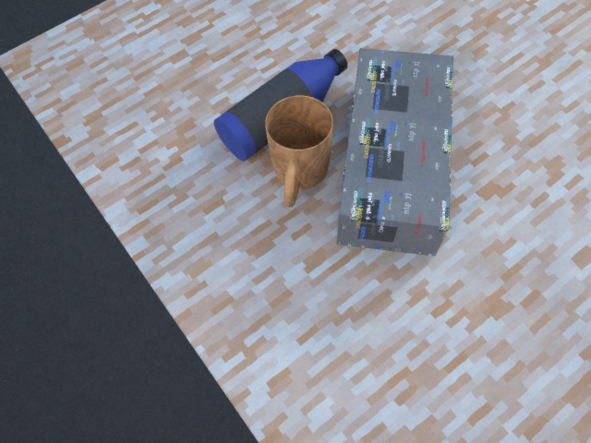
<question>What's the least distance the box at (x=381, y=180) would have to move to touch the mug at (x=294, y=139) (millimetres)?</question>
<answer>18</answer>
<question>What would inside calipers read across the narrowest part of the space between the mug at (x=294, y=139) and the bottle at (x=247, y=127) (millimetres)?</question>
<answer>5</answer>
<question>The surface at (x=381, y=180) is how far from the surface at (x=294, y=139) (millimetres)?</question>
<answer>146</answer>
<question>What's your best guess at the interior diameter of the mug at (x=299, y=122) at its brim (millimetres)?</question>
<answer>69</answer>
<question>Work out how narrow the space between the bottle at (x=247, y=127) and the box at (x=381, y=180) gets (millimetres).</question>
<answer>16</answer>
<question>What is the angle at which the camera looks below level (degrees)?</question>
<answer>63</answer>
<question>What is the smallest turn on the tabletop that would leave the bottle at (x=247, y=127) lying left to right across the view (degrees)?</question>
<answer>42</answer>
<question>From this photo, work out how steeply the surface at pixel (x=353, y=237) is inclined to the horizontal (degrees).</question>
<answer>90</answer>
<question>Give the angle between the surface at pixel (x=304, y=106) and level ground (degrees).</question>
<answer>90</answer>
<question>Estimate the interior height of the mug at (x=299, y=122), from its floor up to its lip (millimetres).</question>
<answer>84</answer>
